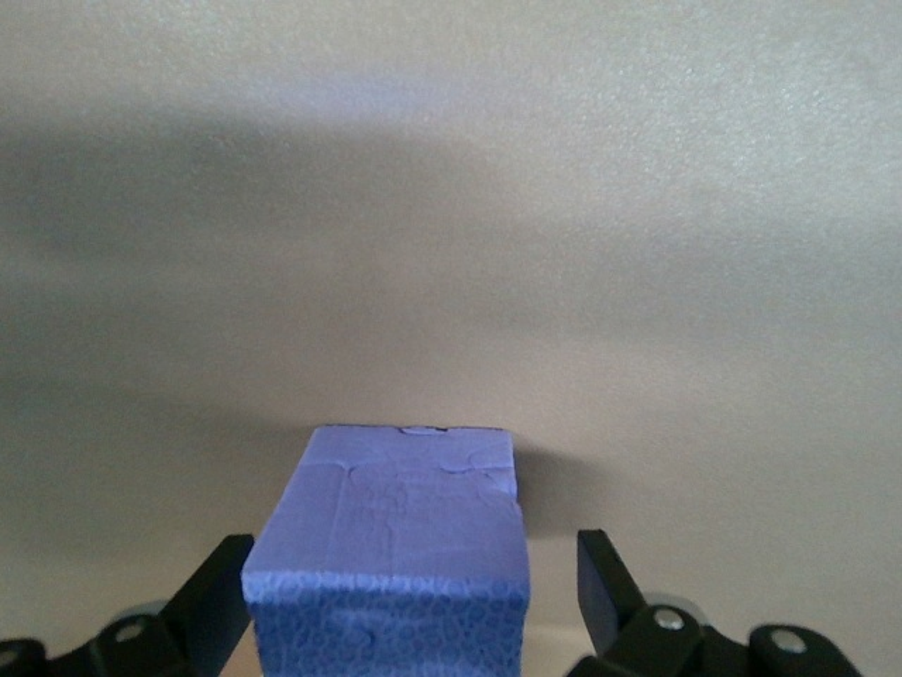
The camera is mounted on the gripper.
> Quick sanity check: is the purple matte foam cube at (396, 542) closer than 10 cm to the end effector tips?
Yes.
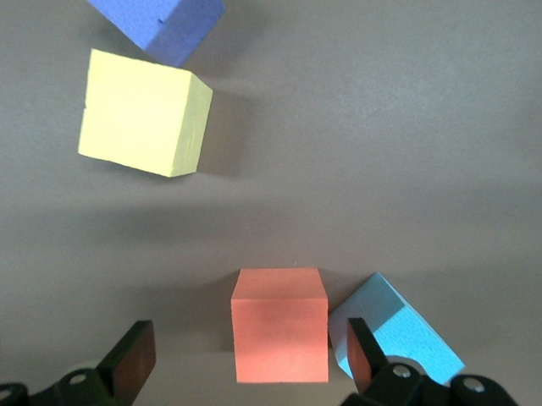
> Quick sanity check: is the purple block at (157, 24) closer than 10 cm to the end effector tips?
No.
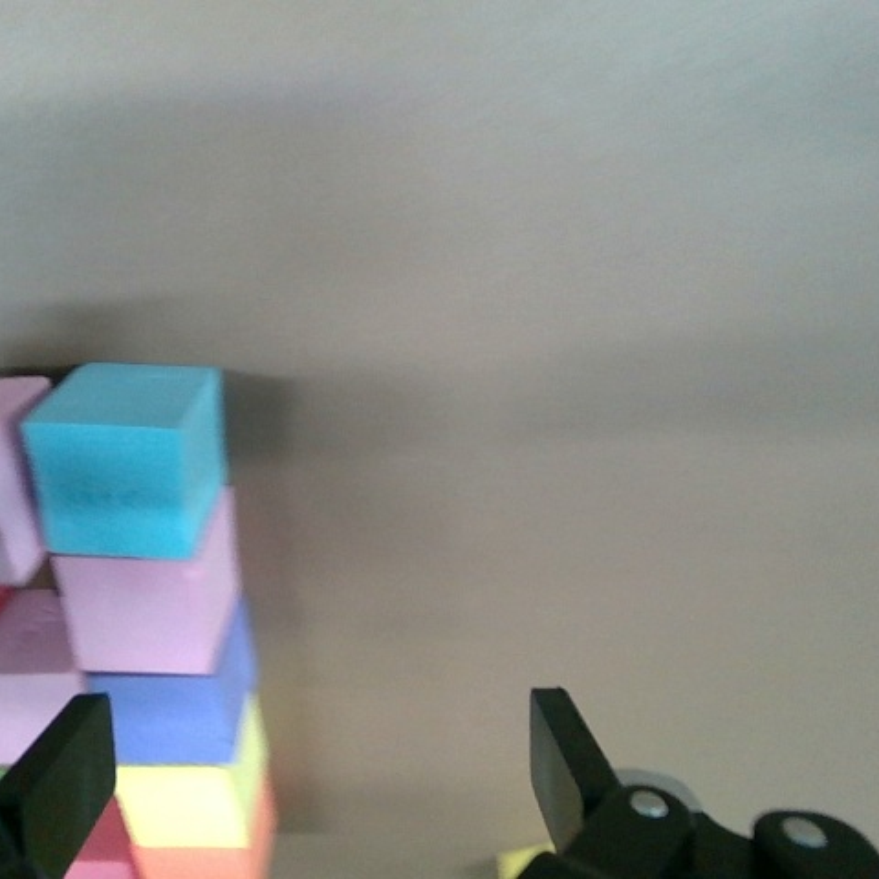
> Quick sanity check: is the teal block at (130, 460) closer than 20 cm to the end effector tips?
Yes.
